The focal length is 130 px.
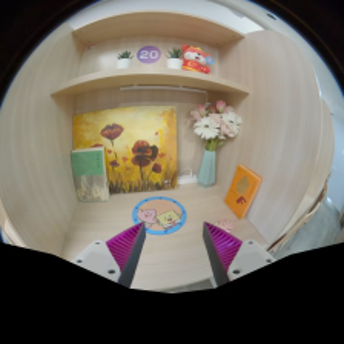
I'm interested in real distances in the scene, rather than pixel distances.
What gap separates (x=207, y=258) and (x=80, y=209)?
0.558m

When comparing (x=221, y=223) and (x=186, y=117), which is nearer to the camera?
(x=221, y=223)

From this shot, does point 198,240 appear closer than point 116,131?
Yes

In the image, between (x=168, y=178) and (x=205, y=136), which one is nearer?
(x=205, y=136)

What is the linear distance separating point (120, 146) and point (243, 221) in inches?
24.35

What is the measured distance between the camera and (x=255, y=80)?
1.118ft

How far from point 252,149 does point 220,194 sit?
28.9 cm

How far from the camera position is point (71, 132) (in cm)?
47.3

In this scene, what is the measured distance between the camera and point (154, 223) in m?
0.470

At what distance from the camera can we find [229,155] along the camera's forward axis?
23.51 inches

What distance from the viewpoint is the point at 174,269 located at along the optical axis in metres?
0.310

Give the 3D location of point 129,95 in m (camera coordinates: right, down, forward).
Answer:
(-0.198, -0.351, 0.531)

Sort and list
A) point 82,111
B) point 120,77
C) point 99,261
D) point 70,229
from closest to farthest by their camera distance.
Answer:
1. point 99,261
2. point 120,77
3. point 70,229
4. point 82,111

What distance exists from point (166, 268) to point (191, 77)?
22.80 inches

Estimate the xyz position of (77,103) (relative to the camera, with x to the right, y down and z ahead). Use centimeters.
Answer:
(-46.9, -33.6, 47.0)

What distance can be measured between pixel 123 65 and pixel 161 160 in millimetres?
449

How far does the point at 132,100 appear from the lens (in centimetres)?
54.5

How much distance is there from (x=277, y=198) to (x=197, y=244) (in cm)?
31.2

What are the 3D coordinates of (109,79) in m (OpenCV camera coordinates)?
(-0.196, -0.290, 0.310)

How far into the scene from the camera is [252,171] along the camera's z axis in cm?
45.6

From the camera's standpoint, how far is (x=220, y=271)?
6.9 cm

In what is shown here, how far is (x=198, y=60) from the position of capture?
1.421 ft

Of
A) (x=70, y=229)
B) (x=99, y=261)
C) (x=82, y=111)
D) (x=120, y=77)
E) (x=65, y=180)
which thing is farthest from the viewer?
(x=82, y=111)
